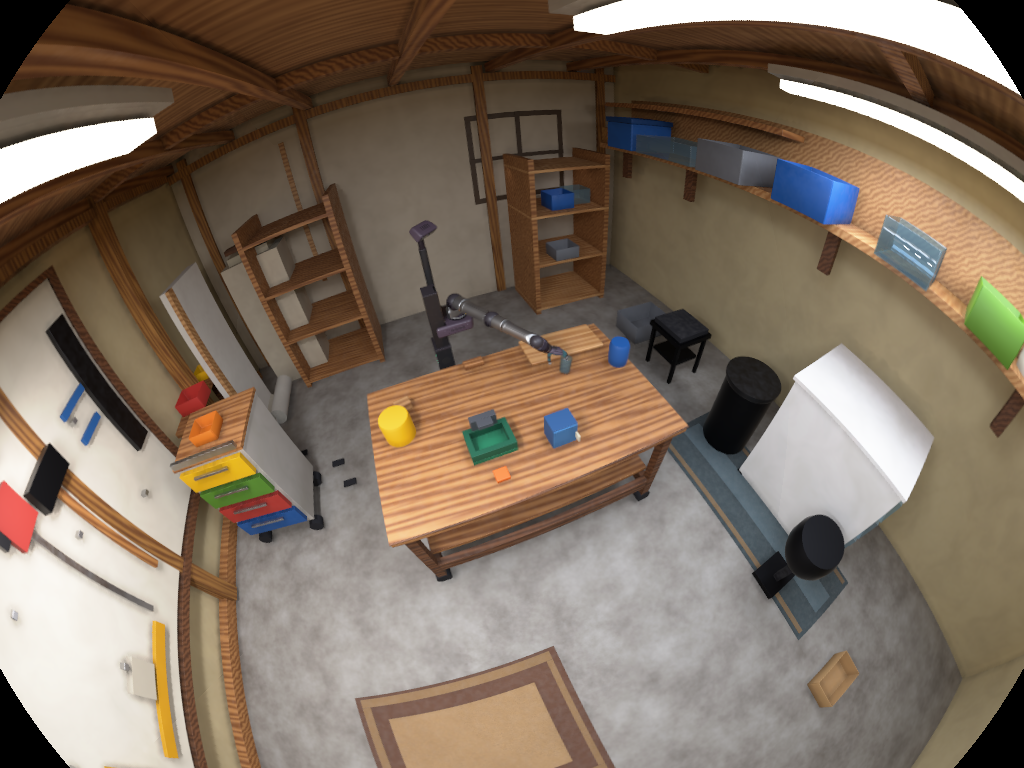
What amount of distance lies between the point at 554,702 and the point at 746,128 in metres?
4.38

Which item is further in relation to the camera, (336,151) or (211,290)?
(211,290)

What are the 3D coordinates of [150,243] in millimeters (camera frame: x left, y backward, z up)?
(3402, -1864, 1322)

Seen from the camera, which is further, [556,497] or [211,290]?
[211,290]

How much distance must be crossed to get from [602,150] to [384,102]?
2.73m

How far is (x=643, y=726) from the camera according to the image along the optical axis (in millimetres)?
1268

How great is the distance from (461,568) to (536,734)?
124.2 cm

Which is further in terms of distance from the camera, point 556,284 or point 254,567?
point 556,284

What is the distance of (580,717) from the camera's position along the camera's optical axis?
1.37m

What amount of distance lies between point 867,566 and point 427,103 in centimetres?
599.7

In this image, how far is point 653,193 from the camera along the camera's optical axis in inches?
141.56

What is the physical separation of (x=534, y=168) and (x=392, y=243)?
1833 mm

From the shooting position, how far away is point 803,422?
1.72 meters

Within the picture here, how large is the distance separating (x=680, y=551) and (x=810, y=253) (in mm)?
2578

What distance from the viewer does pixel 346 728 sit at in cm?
129.5

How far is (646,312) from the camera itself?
13.035ft

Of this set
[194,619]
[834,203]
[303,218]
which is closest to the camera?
[834,203]

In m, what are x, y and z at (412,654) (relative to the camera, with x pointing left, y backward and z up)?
(0.634, -1.726, -1.724)

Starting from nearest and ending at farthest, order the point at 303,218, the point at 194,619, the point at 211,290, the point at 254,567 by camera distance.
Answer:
the point at 194,619 < the point at 254,567 < the point at 303,218 < the point at 211,290

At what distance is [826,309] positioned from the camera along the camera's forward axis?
2.05m

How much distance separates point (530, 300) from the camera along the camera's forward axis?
4.26m

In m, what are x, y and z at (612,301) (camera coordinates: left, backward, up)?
(-1.290, -4.324, 1.059)

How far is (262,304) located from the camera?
9.233 ft
